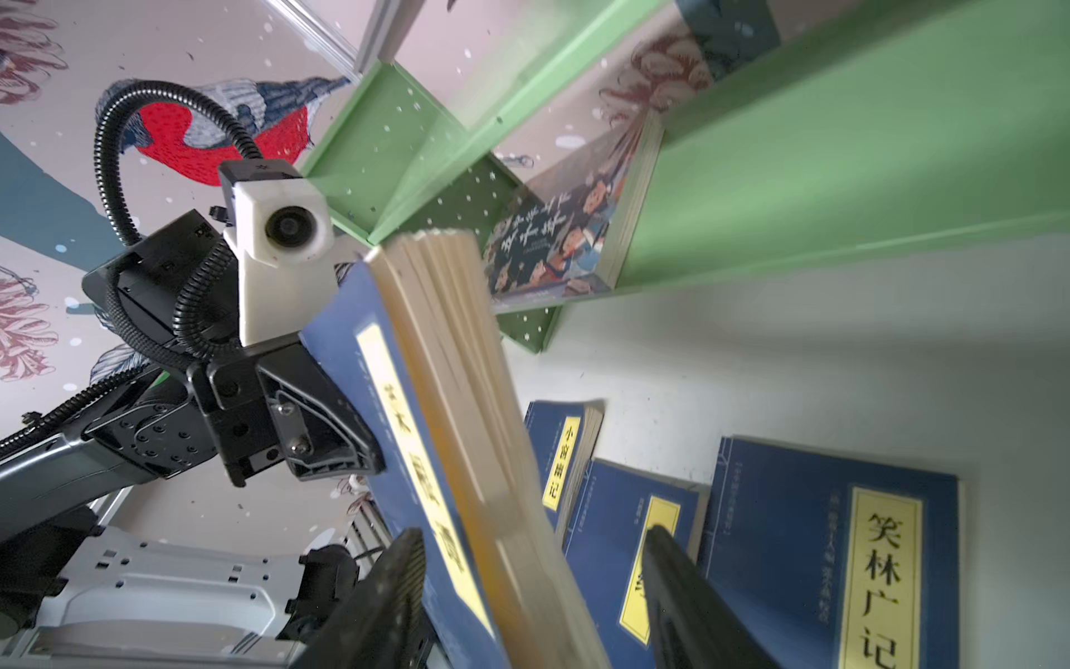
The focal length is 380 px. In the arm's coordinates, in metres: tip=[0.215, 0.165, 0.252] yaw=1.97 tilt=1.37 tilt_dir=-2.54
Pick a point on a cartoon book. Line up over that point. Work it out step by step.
Cartoon book: at (556, 243)
Where the gripper would land: (821, 652)
Offset right in the picture ~ -0.041 m
Offset up in the picture ~ 0.272 m
Picture right, in the arm's axes = (cos(yaw), sin(yaw)) = (cos(1.97), sin(1.97)) = (-0.389, 0.921)
Picture up, in the arm's axes = (-sin(yaw), cos(yaw)) = (-0.921, -0.389)
Move = offset right * picture right + offset up * picture up = -0.041 * (-0.389, 0.921) + 0.272 * (-0.921, -0.389) = (-0.235, -0.144) m
Target = tip + move = (0.215, 0.165) + (-0.235, -0.144) = (-0.020, 0.021) m
Length of the move = sqrt((-0.235)**2 + (-0.144)**2) = 0.276 m
Lined up before the move (within 0.02 m)? 0.276 >= 0.02, so no
